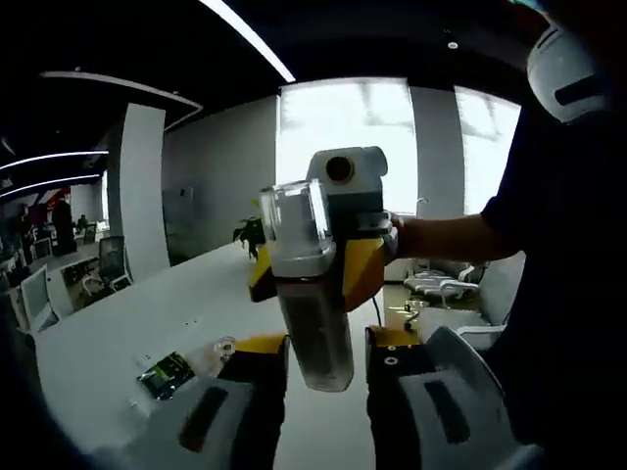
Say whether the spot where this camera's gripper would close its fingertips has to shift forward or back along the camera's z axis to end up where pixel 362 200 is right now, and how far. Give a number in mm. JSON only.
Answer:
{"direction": "forward", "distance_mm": 62}

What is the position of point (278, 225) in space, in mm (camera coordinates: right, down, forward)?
(-15, -4, 80)

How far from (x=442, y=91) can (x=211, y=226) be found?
386.1 cm

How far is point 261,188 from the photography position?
8.665 ft

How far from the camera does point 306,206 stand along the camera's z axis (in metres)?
0.080

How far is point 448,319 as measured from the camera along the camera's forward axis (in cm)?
101.9

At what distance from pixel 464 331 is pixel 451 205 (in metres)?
1.917

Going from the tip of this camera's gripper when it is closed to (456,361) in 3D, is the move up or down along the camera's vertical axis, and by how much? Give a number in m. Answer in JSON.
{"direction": "down", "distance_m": 0.149}

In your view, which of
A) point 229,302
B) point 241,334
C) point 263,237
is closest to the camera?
point 241,334

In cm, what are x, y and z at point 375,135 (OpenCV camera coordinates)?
(70.5, -120.0, 222.3)

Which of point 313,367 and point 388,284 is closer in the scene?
point 313,367

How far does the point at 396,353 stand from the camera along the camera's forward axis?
7.3 centimetres

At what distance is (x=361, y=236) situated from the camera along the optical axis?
14.1 centimetres

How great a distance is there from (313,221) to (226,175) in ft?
10.076

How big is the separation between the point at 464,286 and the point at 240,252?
5.123 feet

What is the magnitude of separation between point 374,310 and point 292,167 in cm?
227.2

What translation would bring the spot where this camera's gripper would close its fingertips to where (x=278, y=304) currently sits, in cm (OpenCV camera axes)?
(-13.9, 20.3, 59.7)

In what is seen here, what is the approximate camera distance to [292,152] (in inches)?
99.32

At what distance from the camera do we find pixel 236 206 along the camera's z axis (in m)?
2.766

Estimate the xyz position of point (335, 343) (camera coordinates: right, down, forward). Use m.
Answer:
(0.008, 0.048, 0.083)

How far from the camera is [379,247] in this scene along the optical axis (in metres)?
0.103

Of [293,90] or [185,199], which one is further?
[185,199]

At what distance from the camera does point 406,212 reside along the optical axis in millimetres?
2328

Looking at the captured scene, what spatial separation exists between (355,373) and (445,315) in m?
1.009

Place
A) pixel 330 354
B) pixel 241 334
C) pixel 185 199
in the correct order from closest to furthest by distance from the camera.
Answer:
pixel 330 354, pixel 241 334, pixel 185 199

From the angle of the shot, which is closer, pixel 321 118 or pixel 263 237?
pixel 263 237

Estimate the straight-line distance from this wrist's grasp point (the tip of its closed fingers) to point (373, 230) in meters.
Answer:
0.069
